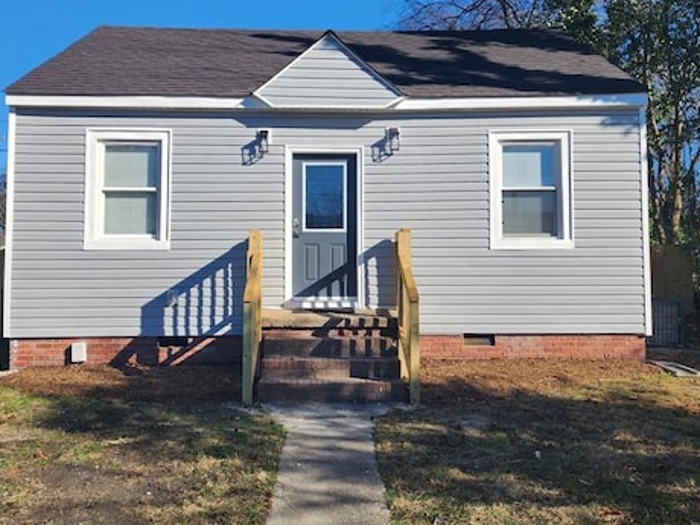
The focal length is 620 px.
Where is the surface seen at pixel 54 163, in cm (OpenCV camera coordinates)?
(-369, -123, 760)

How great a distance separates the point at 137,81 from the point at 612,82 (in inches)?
240

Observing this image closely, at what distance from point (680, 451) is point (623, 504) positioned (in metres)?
1.26

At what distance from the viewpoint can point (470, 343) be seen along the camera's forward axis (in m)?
8.14

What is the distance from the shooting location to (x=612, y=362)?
25.9ft

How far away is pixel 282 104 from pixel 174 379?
3.57 metres

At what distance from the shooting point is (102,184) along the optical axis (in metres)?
7.74

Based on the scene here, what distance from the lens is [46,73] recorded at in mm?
7795

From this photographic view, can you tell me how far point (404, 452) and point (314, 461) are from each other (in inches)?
26.6

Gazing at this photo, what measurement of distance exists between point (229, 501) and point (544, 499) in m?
1.89

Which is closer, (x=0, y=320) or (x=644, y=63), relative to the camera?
(x=0, y=320)

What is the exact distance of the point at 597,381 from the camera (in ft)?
23.4

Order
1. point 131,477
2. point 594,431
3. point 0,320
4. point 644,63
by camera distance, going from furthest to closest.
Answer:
point 644,63 → point 0,320 → point 594,431 → point 131,477

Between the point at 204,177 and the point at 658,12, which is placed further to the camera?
the point at 658,12

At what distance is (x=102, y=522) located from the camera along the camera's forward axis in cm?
349

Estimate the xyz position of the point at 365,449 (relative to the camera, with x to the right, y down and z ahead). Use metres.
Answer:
(0.12, 1.41, 4.80)

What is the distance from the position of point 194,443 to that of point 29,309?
4049 millimetres

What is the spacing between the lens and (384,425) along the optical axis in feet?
17.7

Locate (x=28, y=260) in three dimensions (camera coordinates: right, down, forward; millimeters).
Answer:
(-3984, -23, 7607)

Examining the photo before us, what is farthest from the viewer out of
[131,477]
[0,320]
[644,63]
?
[644,63]

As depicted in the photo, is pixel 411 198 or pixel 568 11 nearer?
pixel 411 198

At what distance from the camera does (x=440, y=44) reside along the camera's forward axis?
986 cm

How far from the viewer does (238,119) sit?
787cm
